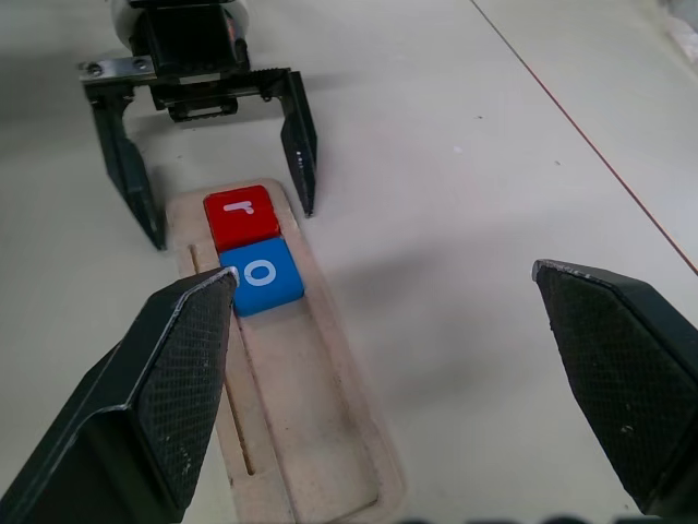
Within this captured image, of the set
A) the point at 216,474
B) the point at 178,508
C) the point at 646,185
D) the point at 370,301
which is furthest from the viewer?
the point at 646,185

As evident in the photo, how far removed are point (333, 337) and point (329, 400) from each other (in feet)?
0.088

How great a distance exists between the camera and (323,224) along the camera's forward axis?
0.223 metres

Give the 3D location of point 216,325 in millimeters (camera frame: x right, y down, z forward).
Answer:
(-26, 13, 88)

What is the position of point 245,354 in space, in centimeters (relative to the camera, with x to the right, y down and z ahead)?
(-4.0, 3.9, 17.9)

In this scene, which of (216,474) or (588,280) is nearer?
(588,280)

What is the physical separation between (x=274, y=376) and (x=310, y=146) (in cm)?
11.4

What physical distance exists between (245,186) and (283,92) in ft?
0.176

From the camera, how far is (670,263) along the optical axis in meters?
0.234

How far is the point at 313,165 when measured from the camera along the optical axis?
218mm

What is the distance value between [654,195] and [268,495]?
0.895ft

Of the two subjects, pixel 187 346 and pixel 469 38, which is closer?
pixel 187 346

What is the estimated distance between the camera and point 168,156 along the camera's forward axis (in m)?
0.234

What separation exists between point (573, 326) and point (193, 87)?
0.200 m

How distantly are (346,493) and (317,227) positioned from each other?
0.122 meters

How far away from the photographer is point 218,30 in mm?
190

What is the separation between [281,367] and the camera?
0.586ft

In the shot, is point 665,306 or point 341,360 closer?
point 665,306

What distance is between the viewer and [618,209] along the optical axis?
0.251m

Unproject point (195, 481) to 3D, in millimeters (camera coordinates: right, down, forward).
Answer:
(-26, 39, 75)

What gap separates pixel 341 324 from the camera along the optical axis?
193mm

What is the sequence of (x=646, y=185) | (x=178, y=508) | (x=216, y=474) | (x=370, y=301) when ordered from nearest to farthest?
(x=178, y=508) → (x=216, y=474) → (x=370, y=301) → (x=646, y=185)

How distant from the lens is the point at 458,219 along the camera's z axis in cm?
23.2
